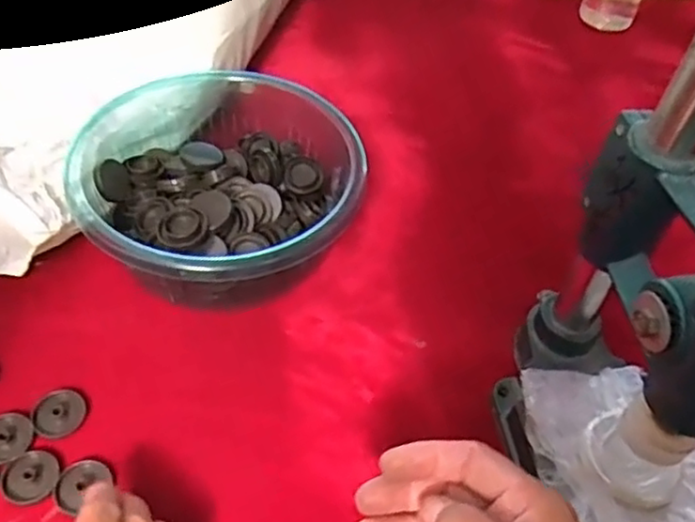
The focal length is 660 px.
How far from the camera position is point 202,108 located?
591 mm

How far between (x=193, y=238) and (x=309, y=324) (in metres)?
0.112

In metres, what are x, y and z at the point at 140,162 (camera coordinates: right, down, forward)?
(-0.168, -0.080, 0.537)

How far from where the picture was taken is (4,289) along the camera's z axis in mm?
494

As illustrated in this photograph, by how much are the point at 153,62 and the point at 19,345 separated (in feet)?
0.911

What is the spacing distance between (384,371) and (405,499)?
154 mm

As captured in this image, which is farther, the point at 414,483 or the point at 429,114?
the point at 429,114

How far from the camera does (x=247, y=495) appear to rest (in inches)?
16.22

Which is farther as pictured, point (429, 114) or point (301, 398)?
point (429, 114)

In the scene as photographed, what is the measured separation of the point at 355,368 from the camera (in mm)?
481

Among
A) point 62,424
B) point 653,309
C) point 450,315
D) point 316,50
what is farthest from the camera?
point 316,50

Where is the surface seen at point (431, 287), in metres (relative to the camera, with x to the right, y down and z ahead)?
(0.069, 0.022, 0.545)

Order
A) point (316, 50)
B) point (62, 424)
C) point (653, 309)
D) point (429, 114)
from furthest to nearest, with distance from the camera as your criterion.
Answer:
point (316, 50) → point (429, 114) → point (62, 424) → point (653, 309)

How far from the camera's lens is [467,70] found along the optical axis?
0.752m

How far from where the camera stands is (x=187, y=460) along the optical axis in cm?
42.4

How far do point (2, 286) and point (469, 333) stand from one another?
35.5 centimetres

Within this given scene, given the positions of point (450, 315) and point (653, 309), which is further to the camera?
point (450, 315)

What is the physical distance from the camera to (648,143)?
0.347m

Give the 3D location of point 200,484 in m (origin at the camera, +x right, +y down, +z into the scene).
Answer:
(-0.092, 0.140, 0.414)

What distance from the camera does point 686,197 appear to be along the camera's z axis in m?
0.329

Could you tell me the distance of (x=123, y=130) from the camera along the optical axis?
54.3 centimetres

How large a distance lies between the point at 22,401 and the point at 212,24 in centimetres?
37.1

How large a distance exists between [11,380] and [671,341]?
0.405m
